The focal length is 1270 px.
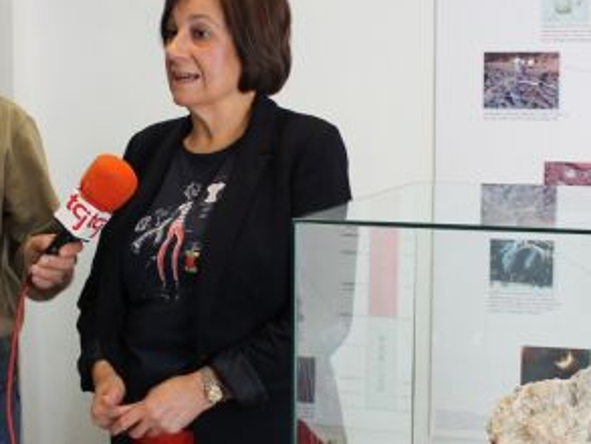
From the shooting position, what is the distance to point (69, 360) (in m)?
4.06

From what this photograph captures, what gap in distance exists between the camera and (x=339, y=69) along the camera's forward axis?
12.1 ft

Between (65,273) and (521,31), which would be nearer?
(65,273)

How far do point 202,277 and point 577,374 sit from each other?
680mm

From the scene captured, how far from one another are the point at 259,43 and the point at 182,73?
142 mm

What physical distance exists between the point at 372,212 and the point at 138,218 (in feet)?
2.04

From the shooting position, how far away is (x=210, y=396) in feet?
6.68

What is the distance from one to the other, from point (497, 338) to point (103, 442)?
2.70 m

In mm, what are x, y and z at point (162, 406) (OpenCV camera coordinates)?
(-212, 294, 2022)

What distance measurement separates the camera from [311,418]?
1.70 metres

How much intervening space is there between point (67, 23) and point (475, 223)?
2641 millimetres

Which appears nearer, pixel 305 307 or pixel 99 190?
pixel 305 307

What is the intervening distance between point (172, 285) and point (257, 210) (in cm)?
19

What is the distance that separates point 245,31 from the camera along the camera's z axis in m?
2.16

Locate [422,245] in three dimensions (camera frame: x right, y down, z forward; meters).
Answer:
(0.16, 0.03, 1.58)

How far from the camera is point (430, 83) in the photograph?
3.60 meters

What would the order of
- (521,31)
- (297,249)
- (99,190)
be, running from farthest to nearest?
(521,31) → (99,190) → (297,249)

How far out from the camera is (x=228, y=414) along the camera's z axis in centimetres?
207

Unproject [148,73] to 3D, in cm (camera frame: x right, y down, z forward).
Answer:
(-45, -45, 388)

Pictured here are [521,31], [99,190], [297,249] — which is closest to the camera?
[297,249]

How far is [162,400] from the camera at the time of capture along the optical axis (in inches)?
79.7

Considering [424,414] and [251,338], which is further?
[251,338]

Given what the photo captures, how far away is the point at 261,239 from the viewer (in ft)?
6.72
